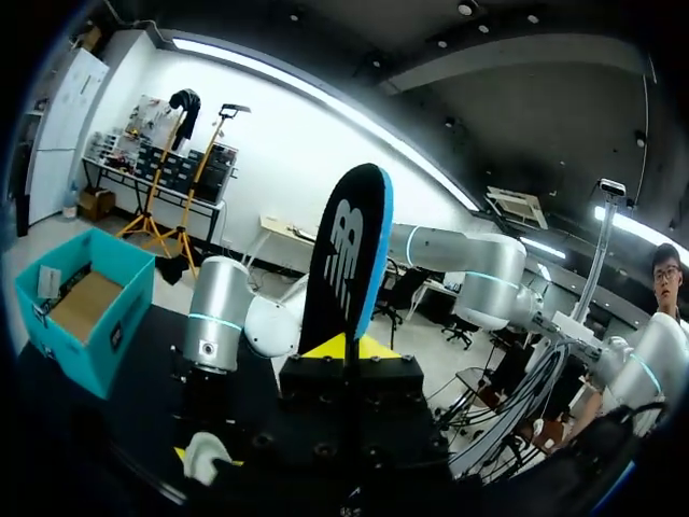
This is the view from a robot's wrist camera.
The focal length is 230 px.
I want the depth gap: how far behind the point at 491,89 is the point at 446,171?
1.63m
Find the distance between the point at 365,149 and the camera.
3.12m
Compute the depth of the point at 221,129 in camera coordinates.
1.73m
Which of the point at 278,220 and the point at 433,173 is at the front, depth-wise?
the point at 278,220
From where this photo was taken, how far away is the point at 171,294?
1.51m
